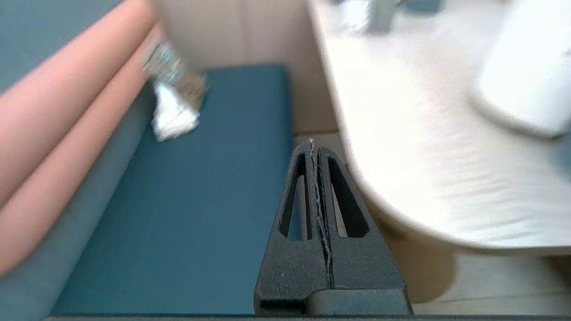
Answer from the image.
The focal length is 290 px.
[INFO] farther item, the spot at 243,187 vs the spot at 323,118: spot at 323,118
[INFO] spatial distance the spot at 218,294 to the spot at 323,118 (cm): 126.2
[INFO] dist the spot at 409,264 to the spot at 311,66 (cm): 98.6
[INFO] the spot at 311,66 camera range (cm): 144.0
[INFO] distance between the spot at 243,187 and the spot at 341,57 (cm): 40.5
[INFO] measured depth of the spot at 218,294 (cm): 55.9
